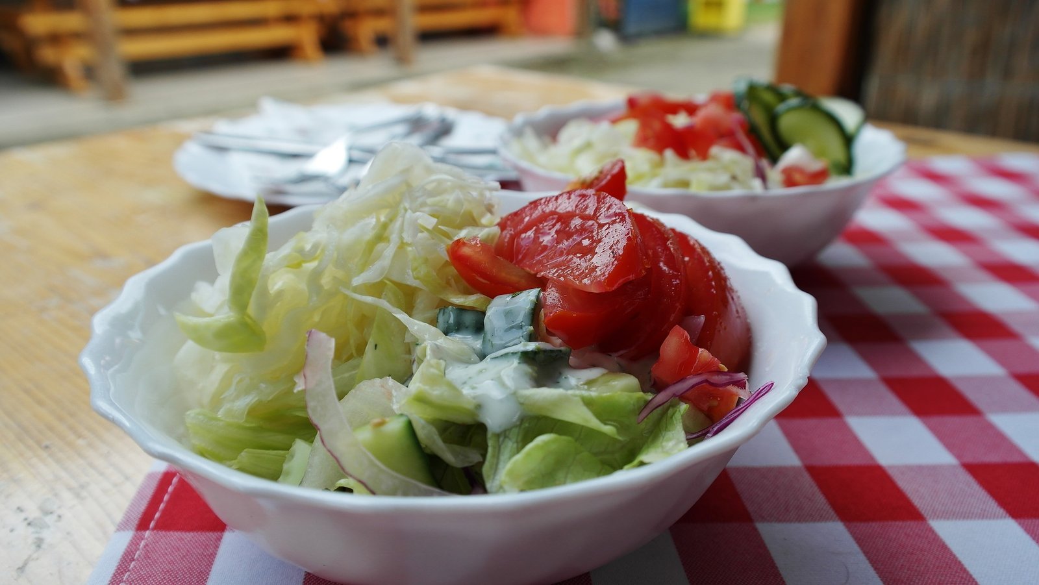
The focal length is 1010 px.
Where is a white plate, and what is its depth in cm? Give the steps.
Position in the image: (317, 132)
Opposite edges: (174, 163), (504, 119)
Span in the image = √((504 − 174)² + (163 − 119)²) = 333 px
Actual span ≈ 19.5 cm
Depth = focal length × actual span ÷ span in the image = 1010 × 19.5 ÷ 333 = 59.1 cm
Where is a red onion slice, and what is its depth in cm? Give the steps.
Position in the image: (342, 427)
Opposite edges: (306, 334), (389, 493)
Span in the image = √((389 − 306)² + (493 − 334)²) = 179 px
Actual span ≈ 4.3 cm
Depth = focal length × actual span ÷ span in the image = 1010 × 4.3 ÷ 179 = 24.3 cm
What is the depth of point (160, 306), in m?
0.305
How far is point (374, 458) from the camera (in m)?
0.237
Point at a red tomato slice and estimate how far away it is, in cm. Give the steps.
Position in the image: (575, 240)
Opposite edges: (499, 226), (641, 252)
Span in the image = √((641 − 499)² + (252 − 226)²) = 144 px
Actual span ≈ 4.1 cm
Depth = focal length × actual span ÷ span in the image = 1010 × 4.1 ÷ 144 = 28.8 cm
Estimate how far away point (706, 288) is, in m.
0.291
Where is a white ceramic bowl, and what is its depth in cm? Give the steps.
Position in the image: (736, 210)
Opposite edges: (499, 150), (857, 207)
Span in the image = √((857 − 499)² + (207 − 150)²) = 363 px
Actual span ≈ 14.2 cm
Depth = focal length × actual span ÷ span in the image = 1010 × 14.2 ÷ 363 = 39.5 cm
